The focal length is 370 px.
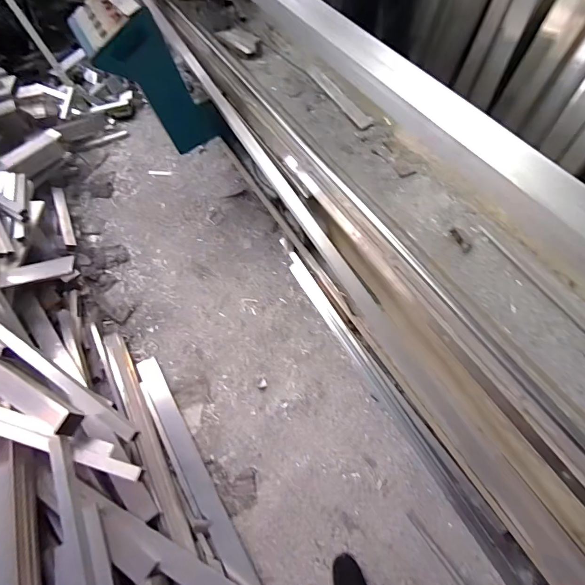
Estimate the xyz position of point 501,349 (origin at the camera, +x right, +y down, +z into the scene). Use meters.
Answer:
(0.525, 0.143, 0.896)

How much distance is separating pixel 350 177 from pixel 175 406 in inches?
44.68

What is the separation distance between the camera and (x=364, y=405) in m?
1.446

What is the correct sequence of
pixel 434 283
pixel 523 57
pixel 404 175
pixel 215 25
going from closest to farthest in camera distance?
pixel 434 283 → pixel 404 175 → pixel 523 57 → pixel 215 25

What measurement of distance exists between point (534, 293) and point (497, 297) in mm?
104

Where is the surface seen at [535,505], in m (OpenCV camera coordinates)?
(0.665, 0.583, 0.941)

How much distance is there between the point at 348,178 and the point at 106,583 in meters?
1.492

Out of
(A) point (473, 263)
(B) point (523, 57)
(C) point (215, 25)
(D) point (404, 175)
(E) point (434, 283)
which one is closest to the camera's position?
(E) point (434, 283)

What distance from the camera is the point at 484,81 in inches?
68.27

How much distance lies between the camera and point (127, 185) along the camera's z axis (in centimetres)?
231.6

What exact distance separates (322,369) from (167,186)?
56.76 inches

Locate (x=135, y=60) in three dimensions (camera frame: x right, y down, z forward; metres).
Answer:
(-0.586, -0.869, 1.529)

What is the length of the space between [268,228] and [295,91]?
2.067ft

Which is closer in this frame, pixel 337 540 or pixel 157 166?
pixel 337 540

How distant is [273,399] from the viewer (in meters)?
1.528

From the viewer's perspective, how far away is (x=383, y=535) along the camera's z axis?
121.1 cm

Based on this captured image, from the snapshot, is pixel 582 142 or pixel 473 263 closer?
pixel 473 263

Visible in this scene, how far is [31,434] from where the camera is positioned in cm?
132.2

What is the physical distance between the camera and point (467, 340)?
37.21 inches

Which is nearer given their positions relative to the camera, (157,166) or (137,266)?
(137,266)

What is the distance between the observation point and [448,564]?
114.0 centimetres

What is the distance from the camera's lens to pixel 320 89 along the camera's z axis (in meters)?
1.662

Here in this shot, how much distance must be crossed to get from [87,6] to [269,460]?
187.8cm
